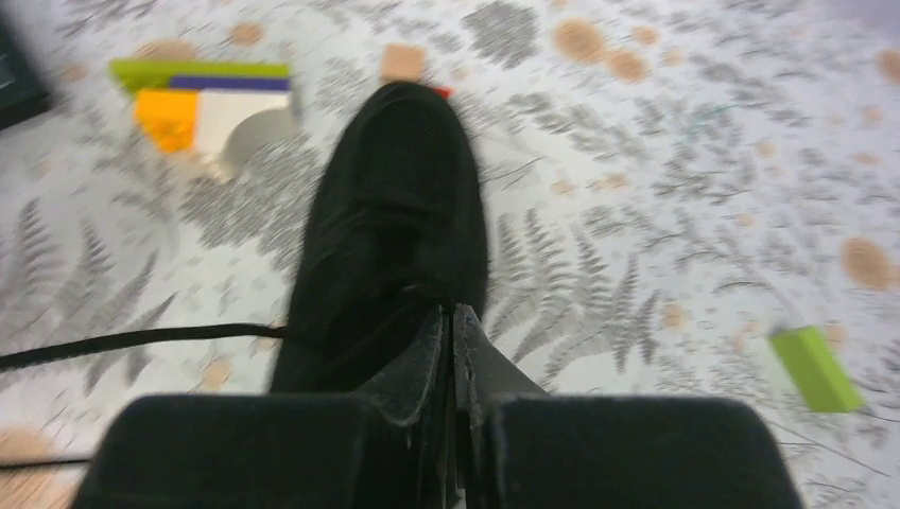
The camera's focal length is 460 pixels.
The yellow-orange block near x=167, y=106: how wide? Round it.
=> approx. 0.03 m
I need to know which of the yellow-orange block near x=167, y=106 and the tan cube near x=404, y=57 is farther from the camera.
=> the tan cube
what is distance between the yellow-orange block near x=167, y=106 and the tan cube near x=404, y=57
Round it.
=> approx. 0.14 m
